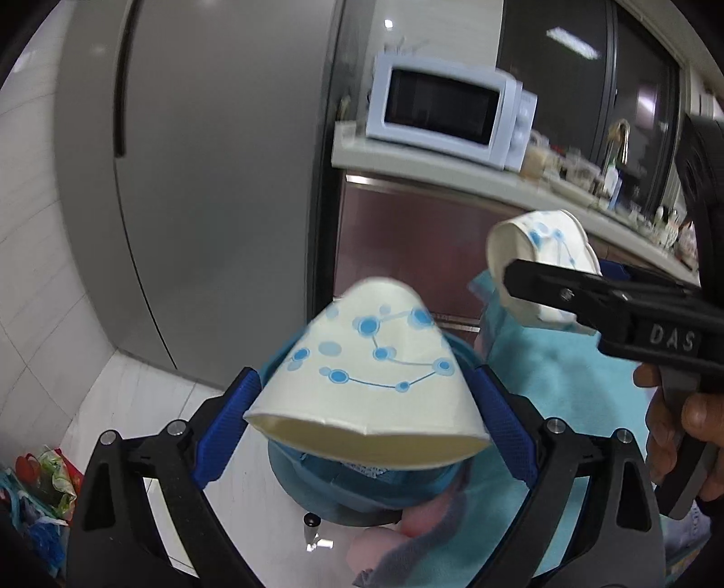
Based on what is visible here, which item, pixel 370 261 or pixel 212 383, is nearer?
pixel 370 261

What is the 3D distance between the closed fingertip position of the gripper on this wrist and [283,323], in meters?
0.58

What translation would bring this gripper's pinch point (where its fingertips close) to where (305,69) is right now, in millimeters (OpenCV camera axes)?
(-101, -412, 224)

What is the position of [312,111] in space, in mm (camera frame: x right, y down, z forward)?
(-90, -308, 400)

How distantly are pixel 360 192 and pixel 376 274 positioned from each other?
0.21m

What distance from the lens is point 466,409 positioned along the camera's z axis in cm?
9.0

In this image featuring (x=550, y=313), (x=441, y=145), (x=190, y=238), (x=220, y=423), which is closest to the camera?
(x=220, y=423)

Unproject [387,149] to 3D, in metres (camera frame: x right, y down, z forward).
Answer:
(0.050, -0.321, 0.567)

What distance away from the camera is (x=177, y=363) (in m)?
0.85

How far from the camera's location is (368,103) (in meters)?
0.67

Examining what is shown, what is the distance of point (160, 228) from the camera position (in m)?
0.54

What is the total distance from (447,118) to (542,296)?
2.192 feet

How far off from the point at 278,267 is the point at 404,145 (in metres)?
0.46

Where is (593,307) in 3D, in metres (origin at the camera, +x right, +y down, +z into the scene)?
(0.110, 0.007, 0.101)

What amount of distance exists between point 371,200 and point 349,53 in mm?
345

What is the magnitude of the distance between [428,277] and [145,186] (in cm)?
73.4

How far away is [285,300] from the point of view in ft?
2.06

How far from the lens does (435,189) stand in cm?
54.5

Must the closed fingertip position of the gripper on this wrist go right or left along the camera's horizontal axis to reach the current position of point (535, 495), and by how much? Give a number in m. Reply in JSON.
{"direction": "right", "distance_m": 0.041}

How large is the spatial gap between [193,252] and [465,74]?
2.647ft

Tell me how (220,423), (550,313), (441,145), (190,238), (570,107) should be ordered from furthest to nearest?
(570,107)
(441,145)
(190,238)
(550,313)
(220,423)

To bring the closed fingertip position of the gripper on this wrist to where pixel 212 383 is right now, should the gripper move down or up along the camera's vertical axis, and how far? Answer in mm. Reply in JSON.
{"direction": "down", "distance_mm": 305}

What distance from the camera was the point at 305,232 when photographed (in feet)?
1.74

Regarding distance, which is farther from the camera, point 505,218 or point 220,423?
point 505,218

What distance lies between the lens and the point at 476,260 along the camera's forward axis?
2.057ft

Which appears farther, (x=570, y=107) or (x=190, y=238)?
(x=570, y=107)

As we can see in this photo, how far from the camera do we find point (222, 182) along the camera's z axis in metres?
0.48
